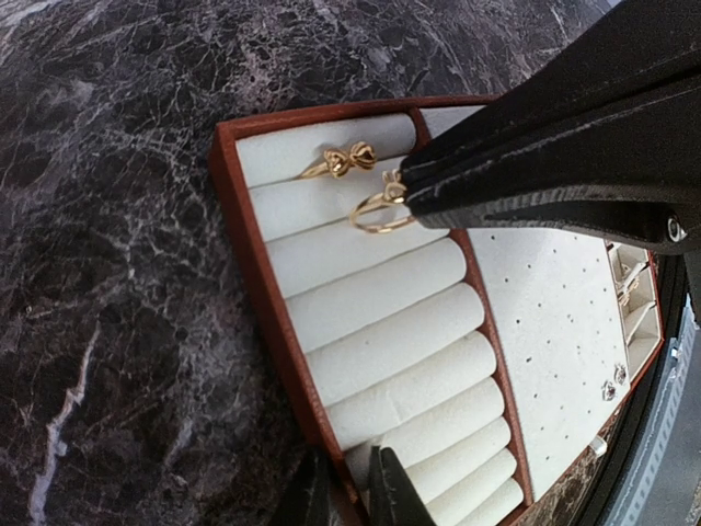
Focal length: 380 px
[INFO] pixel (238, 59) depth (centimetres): 11.0
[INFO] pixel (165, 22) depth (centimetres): 10.1
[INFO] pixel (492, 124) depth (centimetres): 6.1
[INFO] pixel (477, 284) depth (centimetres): 10.6
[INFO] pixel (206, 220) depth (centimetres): 10.1
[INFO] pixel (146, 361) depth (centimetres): 9.0
